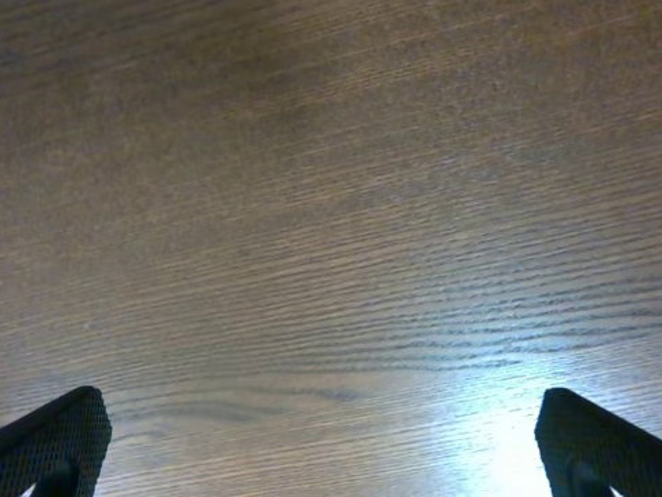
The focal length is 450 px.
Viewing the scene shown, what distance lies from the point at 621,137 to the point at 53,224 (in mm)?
253

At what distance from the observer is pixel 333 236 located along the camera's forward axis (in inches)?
7.86

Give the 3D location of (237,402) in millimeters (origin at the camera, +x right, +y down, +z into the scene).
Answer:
(-45, 74, 215)

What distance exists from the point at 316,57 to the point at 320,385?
147mm

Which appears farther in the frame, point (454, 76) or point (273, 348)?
point (273, 348)

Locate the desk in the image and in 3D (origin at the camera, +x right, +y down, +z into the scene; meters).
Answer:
(324,207), at (-0.003, -0.018, 0.198)

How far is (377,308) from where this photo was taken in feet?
0.671

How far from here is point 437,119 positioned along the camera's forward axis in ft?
0.622

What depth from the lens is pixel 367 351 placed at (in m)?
0.208

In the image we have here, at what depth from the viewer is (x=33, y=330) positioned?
212 millimetres

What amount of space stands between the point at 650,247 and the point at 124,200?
23.3 cm

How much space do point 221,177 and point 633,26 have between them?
0.180 m

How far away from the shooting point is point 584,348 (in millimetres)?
205

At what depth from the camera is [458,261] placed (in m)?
0.200

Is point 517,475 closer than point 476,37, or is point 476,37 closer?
point 476,37

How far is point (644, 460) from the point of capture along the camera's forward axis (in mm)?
67

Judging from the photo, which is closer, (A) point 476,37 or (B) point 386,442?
(A) point 476,37

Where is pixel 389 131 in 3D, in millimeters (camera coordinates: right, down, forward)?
(25, -50, 191)
